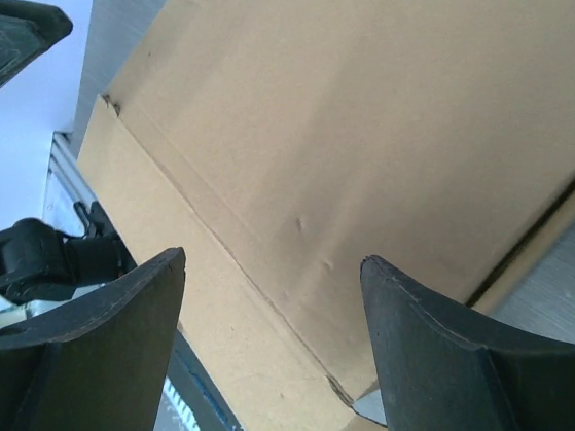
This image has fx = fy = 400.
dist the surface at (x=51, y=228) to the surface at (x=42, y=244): 29 mm
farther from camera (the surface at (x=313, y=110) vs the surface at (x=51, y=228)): the surface at (x=51, y=228)
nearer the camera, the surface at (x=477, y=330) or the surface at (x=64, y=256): the surface at (x=477, y=330)
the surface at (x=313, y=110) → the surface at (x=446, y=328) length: 157 mm
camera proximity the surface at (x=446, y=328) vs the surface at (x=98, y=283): the surface at (x=446, y=328)
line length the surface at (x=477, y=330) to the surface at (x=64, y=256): 479 mm
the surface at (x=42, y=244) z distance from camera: 439 mm
